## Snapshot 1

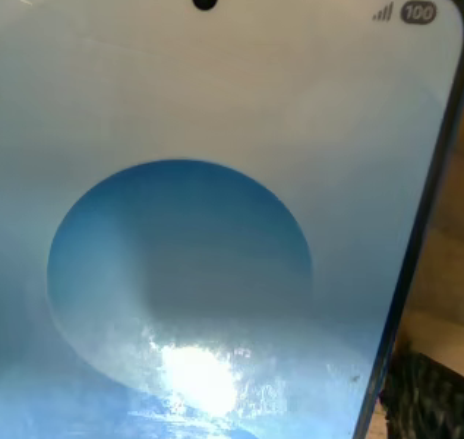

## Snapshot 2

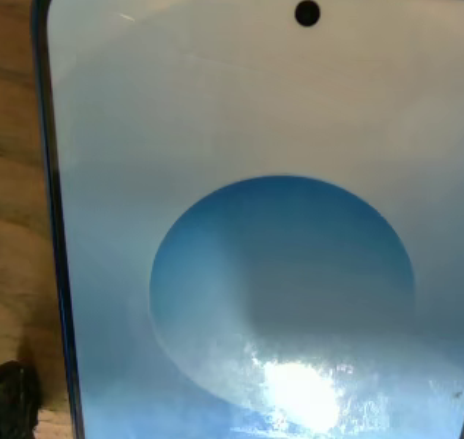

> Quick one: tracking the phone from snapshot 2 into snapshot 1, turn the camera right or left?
left
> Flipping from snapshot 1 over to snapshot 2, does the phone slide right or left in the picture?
right
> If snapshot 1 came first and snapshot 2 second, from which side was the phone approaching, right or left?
left
